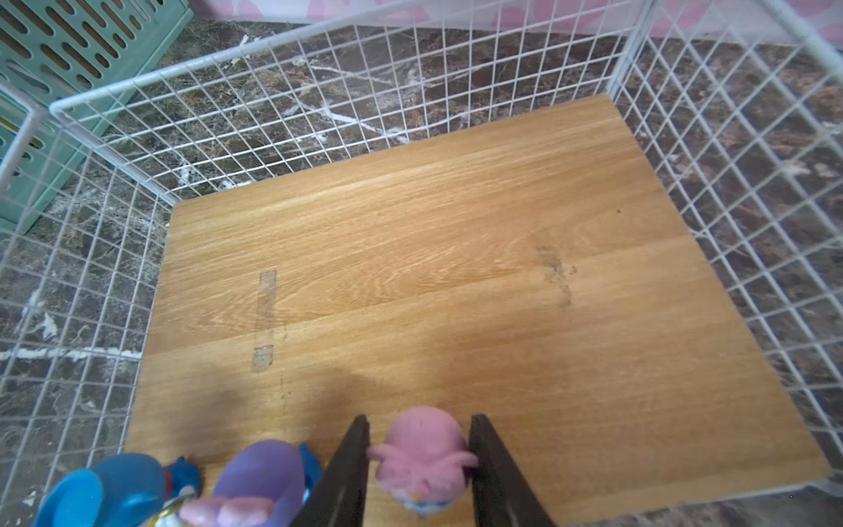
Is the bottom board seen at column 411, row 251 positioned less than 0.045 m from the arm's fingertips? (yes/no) no
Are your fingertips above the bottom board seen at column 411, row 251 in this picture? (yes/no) no
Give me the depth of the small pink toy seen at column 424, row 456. 0.088 m
